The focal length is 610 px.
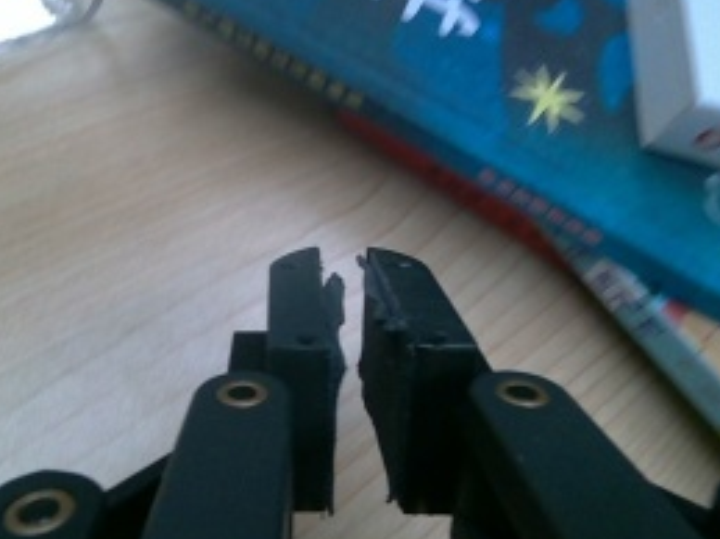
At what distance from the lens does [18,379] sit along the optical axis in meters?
0.114

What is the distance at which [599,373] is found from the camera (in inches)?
5.95

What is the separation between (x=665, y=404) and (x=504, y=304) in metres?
0.044

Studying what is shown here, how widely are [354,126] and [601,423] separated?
0.309 ft

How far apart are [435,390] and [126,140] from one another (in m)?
0.107

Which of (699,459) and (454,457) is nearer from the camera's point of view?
(454,457)

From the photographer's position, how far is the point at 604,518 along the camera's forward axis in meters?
0.055

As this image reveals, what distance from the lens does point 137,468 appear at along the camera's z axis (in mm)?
112

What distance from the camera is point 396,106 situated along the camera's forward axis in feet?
0.442

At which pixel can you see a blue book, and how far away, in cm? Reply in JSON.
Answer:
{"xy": [471, 70], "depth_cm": 14.5}

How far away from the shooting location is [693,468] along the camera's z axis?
0.480 feet

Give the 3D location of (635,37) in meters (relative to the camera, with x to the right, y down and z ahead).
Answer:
(0.068, -0.058, 0.163)

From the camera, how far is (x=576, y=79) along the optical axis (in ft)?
0.501

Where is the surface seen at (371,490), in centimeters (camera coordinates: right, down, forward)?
(0.2, 4.5, 12.3)

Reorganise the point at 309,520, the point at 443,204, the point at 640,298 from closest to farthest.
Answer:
the point at 309,520 < the point at 640,298 < the point at 443,204

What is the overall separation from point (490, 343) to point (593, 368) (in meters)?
0.026

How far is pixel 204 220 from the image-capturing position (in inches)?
5.56

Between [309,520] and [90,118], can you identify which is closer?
[309,520]
